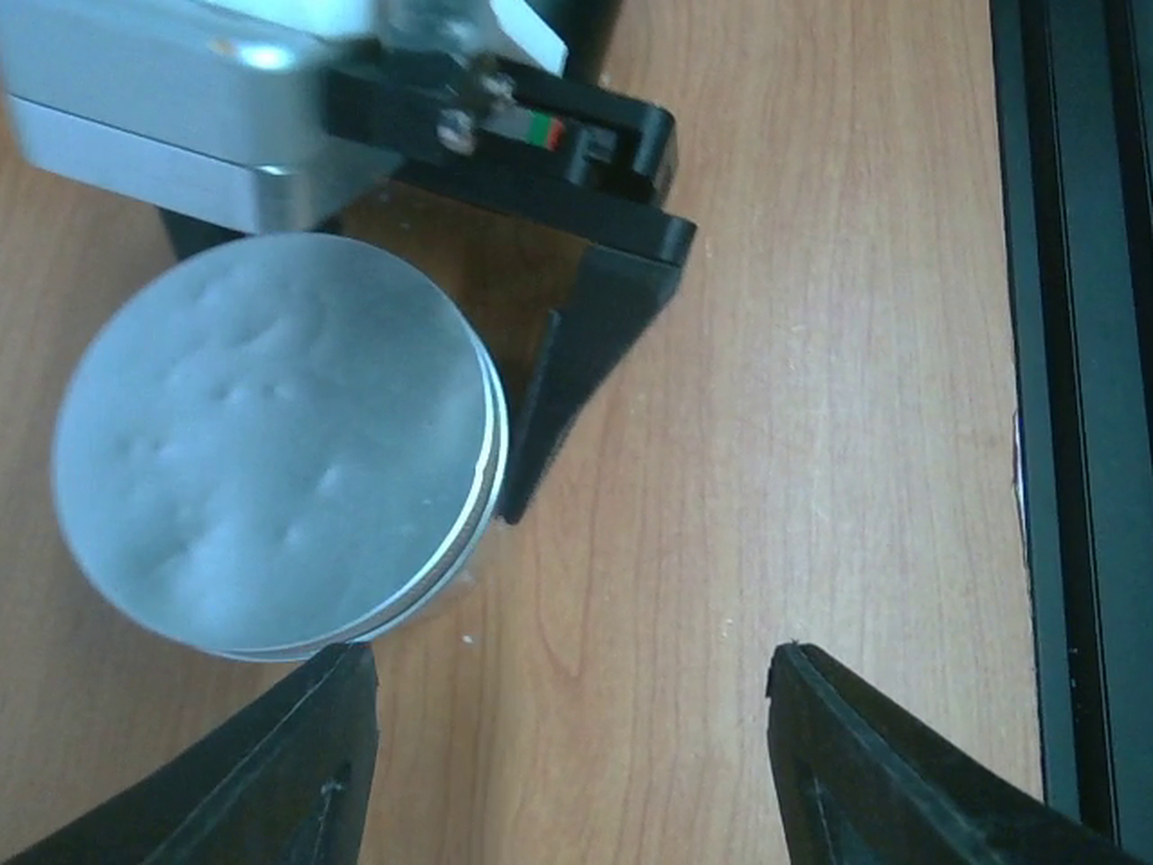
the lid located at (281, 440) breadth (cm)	8.3
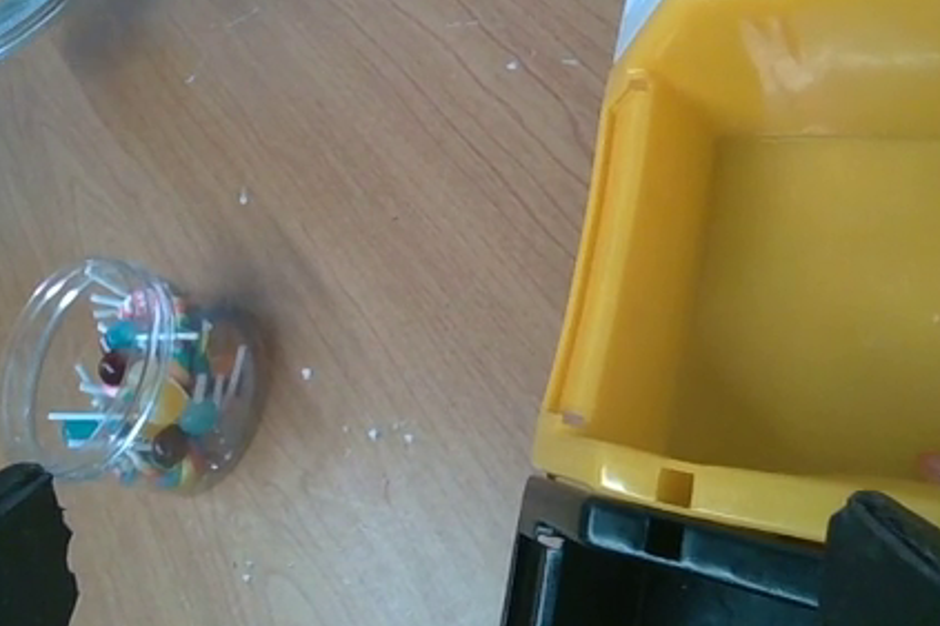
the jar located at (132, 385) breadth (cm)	10.2
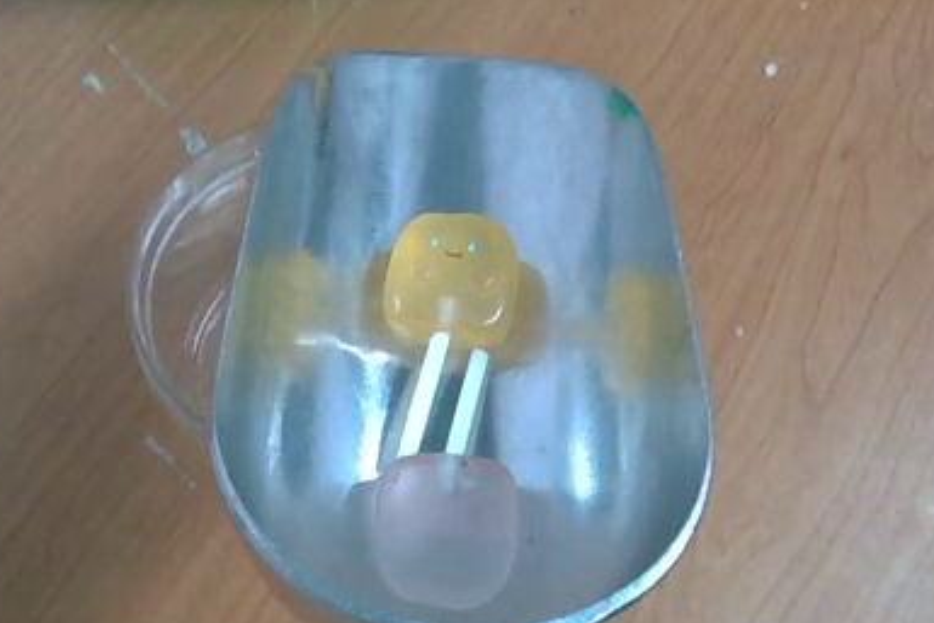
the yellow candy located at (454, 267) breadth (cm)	1.9
